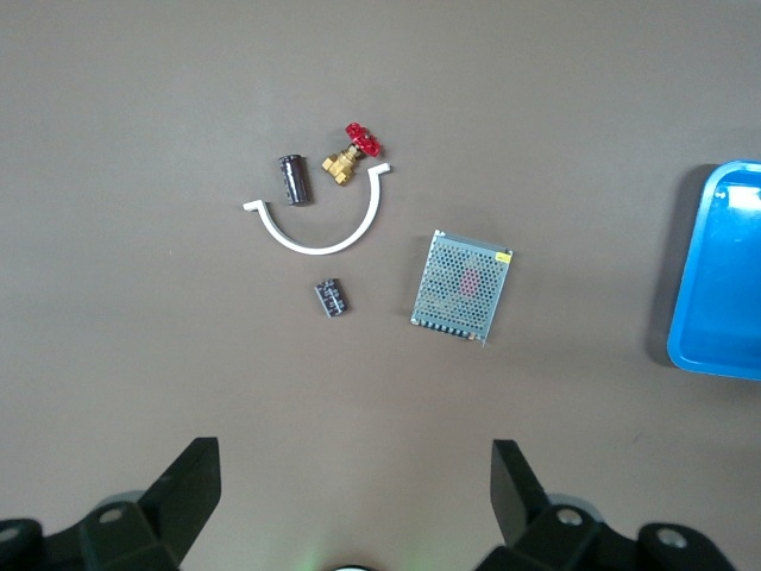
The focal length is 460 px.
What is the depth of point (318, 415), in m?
0.673
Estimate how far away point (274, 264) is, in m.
0.640
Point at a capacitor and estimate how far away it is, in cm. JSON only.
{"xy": [295, 179], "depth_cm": 59.0}
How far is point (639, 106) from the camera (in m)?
0.566
